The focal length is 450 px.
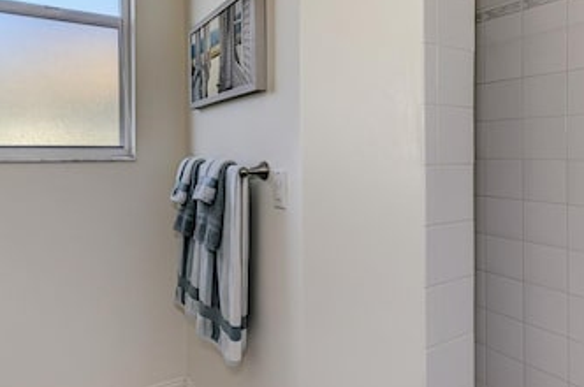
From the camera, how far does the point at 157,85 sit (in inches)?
77.6

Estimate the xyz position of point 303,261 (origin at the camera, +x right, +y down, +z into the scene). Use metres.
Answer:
(0.03, 0.17, 1.22)

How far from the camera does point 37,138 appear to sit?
5.93 ft

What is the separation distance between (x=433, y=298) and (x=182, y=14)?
1649mm

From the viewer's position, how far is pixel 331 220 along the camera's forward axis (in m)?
1.17

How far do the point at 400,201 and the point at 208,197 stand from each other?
68 cm

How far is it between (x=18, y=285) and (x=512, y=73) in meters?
2.00

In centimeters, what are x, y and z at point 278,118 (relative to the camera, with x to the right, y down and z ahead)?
(-4, -22, 130)

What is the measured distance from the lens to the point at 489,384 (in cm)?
171

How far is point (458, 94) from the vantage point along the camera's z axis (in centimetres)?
99

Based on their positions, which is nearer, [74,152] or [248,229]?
[248,229]

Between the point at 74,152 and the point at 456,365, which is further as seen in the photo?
the point at 74,152

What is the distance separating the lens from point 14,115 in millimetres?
1755

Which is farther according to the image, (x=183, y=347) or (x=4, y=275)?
(x=183, y=347)

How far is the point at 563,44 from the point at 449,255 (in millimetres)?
852

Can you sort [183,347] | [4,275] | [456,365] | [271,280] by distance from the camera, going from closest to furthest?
1. [456,365]
2. [271,280]
3. [4,275]
4. [183,347]

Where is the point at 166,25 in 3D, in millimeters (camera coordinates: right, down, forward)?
(-566, -760, 1962)

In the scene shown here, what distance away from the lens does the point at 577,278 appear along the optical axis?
142cm

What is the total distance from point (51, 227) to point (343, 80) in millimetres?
1376

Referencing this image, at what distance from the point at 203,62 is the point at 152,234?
0.81 metres

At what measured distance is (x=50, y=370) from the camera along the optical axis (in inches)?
74.1

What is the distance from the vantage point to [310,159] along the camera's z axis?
3.91 ft

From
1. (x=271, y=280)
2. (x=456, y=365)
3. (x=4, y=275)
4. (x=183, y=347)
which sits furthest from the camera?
(x=183, y=347)
